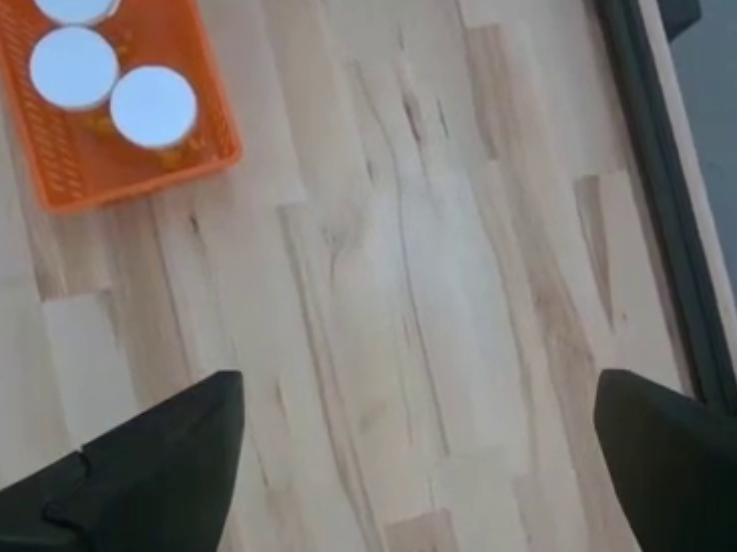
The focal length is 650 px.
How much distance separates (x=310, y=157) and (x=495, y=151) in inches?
4.86

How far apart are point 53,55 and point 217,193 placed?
12.1 centimetres

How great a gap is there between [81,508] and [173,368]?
1.176 feet

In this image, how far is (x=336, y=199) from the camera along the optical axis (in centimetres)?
42.5

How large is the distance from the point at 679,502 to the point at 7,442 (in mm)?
408

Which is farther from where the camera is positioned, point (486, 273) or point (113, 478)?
point (486, 273)

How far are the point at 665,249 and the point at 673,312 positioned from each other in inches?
1.68

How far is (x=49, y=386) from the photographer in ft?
1.29

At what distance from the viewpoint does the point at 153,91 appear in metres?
0.35

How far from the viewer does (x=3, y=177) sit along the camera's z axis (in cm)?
40.2

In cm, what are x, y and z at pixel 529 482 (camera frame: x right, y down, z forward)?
(10.4, 13.4, 42.4)

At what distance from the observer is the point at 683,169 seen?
43.9 cm

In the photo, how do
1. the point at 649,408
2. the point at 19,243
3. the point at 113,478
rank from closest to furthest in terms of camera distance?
the point at 113,478 → the point at 649,408 → the point at 19,243

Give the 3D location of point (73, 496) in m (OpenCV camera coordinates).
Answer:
(-0.029, 0.022, 0.063)

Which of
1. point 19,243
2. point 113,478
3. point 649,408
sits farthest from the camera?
point 19,243

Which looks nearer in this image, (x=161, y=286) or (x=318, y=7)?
(x=161, y=286)

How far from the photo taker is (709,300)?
0.43 metres

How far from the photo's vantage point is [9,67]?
0.35 metres

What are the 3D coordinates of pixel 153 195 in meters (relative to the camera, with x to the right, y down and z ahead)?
(-0.136, -0.051, 0.412)

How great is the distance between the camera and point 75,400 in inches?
15.59

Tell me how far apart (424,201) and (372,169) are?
4.0 cm

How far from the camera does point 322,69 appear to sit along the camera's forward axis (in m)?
0.43

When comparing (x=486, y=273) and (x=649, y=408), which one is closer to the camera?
(x=649, y=408)
